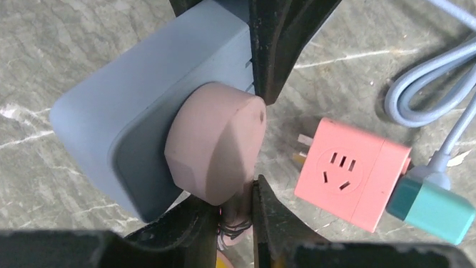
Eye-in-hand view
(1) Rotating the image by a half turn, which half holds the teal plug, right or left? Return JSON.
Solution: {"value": "left"}
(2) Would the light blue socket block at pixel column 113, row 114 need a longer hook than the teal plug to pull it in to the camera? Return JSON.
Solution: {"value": "no"}
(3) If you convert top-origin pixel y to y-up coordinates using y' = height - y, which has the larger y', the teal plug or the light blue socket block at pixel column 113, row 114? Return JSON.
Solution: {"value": "the light blue socket block"}
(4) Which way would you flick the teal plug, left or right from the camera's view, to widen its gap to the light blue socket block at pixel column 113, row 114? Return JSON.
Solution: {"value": "right"}
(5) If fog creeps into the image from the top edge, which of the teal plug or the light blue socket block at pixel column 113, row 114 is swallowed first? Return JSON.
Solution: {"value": "the light blue socket block"}
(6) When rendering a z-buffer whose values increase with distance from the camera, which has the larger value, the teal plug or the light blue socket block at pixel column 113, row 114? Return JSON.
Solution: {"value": "the teal plug"}
